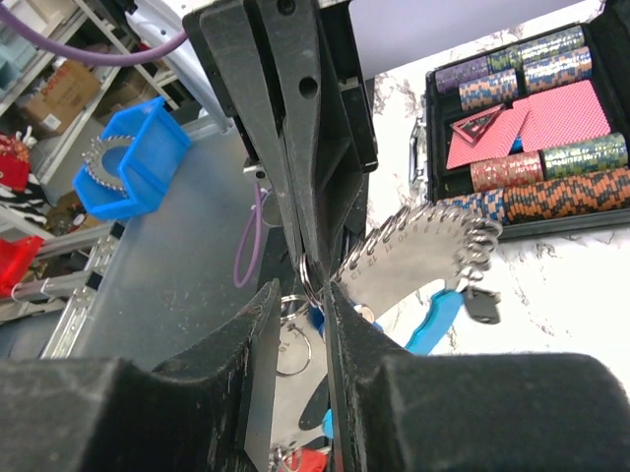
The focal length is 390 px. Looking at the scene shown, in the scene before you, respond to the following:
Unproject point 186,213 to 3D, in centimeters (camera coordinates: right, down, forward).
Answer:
(-24.7, -4.6, 72.7)

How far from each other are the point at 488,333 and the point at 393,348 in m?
0.329

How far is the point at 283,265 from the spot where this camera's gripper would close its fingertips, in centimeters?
39.3

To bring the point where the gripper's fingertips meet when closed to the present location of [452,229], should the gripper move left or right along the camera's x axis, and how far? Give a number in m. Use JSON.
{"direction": "right", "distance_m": 0.065}

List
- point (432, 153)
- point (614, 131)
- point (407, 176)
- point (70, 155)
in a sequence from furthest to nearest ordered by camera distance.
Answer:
point (70, 155)
point (407, 176)
point (432, 153)
point (614, 131)

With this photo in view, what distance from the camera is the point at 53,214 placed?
198.2cm

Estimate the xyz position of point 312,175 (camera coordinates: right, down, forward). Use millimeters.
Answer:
(-2, -26, 162)

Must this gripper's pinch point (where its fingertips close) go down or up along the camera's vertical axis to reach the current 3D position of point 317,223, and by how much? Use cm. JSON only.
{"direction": "up", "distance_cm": 2.6}

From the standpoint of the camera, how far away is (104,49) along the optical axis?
253.4cm

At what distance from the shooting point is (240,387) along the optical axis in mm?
77

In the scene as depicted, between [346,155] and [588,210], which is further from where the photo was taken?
[588,210]

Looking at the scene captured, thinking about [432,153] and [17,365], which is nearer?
[17,365]

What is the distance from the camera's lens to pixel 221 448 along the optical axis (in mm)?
64

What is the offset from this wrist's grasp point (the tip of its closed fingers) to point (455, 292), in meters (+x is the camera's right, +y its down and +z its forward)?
(0.071, 0.006, 0.033)

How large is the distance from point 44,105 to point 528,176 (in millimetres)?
2315

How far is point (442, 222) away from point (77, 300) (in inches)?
30.24

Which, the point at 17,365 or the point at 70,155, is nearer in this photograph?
the point at 17,365

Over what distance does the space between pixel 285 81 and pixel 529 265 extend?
0.332 meters

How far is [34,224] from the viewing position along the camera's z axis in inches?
67.90

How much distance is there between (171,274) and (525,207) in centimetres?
53.2

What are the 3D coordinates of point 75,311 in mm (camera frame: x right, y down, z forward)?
(-455, 137, 719)

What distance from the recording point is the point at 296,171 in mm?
162

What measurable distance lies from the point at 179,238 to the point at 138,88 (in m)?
2.312

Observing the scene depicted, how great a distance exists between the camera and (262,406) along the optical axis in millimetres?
103

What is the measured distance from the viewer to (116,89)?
248.3cm

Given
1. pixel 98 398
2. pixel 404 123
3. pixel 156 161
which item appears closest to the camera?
pixel 98 398

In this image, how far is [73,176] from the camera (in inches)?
88.20
